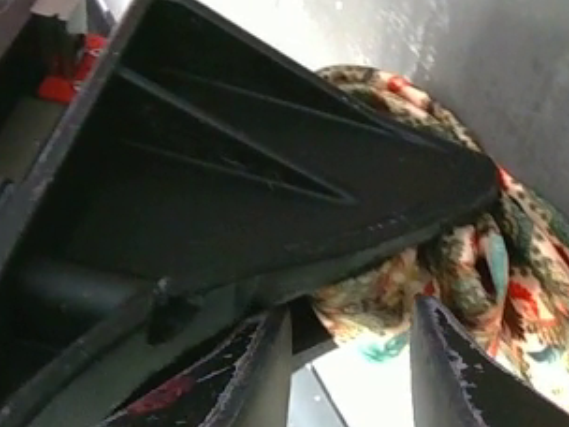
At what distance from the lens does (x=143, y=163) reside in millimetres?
132

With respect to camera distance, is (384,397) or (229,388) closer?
(229,388)

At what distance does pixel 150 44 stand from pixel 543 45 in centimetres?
7.5

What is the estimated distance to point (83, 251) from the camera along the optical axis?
118 millimetres

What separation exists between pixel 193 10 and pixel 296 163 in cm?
3.7

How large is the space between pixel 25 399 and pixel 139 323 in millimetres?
19

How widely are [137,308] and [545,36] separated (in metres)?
0.084

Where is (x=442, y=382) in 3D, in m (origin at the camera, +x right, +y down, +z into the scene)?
(0.022, 0.023, 0.098)

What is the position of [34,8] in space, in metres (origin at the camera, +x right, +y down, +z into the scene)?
(-0.044, -0.036, 0.134)

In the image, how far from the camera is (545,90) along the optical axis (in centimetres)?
13.3

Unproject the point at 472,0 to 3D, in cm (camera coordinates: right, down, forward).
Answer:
(3.8, -4.3, 14.3)

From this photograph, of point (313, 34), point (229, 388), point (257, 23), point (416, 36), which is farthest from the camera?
point (257, 23)

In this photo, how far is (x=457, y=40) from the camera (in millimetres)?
152

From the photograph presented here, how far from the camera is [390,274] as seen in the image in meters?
0.141

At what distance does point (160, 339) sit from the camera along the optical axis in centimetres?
11.5

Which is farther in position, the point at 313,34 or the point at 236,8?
the point at 236,8

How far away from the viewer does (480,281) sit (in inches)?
5.51

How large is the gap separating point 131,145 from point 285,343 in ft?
0.146

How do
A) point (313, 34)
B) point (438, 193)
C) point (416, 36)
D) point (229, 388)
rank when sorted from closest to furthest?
1. point (229, 388)
2. point (438, 193)
3. point (416, 36)
4. point (313, 34)

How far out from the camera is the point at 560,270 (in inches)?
5.44

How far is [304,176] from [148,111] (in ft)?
0.096

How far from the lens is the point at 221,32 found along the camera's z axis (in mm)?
144

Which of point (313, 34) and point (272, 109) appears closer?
point (272, 109)
